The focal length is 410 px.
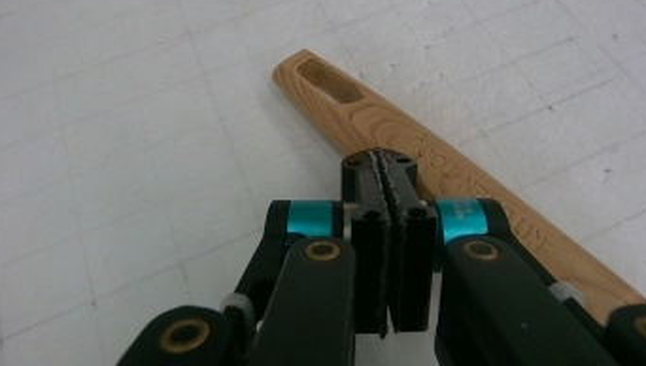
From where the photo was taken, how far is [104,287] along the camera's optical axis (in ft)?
0.368

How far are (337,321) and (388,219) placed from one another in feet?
0.085

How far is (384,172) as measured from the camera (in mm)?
86

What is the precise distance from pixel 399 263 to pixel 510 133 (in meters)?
0.073

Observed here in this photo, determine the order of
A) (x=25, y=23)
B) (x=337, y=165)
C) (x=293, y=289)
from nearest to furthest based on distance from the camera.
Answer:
(x=293, y=289) < (x=337, y=165) < (x=25, y=23)

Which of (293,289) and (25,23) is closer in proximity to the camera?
(293,289)

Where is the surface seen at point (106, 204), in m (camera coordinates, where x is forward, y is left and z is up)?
(0.122, 0.064, -0.006)

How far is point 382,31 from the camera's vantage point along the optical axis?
14.2 centimetres

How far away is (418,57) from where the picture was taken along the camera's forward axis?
13.7 cm

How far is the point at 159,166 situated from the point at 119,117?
0.080 ft

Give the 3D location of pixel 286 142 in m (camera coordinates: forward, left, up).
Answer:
(0.127, 0.011, 0.013)

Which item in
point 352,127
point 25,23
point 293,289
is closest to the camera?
point 293,289

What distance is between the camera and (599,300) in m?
0.080

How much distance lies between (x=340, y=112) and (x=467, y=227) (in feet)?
0.152

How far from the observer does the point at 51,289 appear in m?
0.113

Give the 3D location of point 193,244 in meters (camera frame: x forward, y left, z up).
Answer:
(0.116, 0.036, -0.017)

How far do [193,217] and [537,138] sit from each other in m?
0.105

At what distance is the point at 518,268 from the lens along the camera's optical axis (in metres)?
0.062

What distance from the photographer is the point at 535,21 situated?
0.460 ft

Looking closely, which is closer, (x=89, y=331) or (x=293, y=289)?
(x=293, y=289)

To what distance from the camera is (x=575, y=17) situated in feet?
0.459

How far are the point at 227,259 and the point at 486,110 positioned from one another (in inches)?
3.54

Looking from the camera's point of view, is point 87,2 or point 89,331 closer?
point 89,331
